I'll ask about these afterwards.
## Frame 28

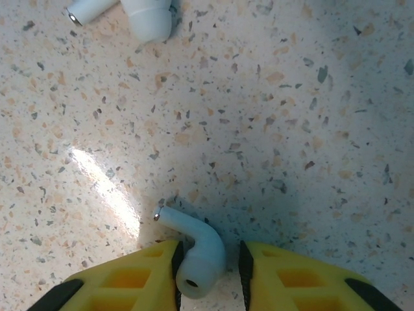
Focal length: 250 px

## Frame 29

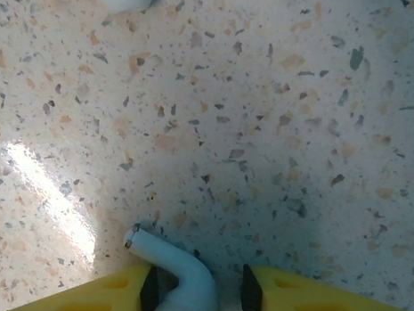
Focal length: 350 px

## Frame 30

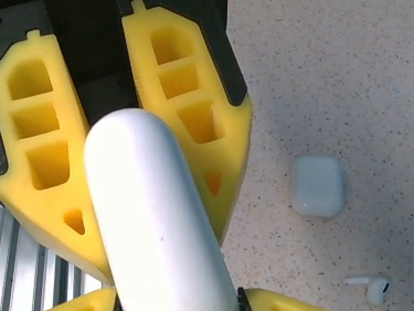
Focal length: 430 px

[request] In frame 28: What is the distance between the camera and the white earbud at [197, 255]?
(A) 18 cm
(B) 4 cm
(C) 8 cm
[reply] C
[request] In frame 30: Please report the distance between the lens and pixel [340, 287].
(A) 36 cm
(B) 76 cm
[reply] A
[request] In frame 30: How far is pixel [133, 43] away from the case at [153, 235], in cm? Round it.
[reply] 6 cm.
